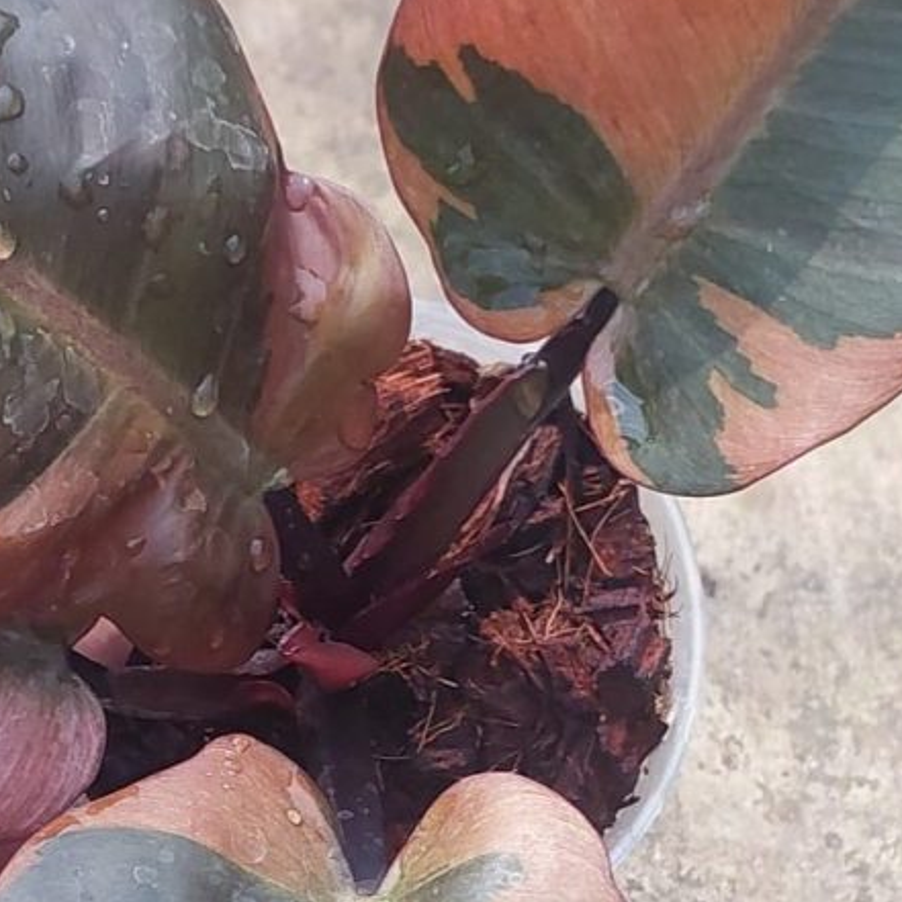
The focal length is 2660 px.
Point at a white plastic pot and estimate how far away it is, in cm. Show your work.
Position in the image: (675, 604)
Opposite edges: (444, 301), (682, 765)
Span in the image = √((682 − 444)² + (765 − 301)²) = 521 px
Physical span ≈ 7.5 cm
Depth = focal length × physical span / span in the image = 2660 × 7.5 / 521 = 38.3 cm
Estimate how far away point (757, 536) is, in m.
0.49
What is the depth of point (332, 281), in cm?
32.9
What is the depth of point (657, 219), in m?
0.32
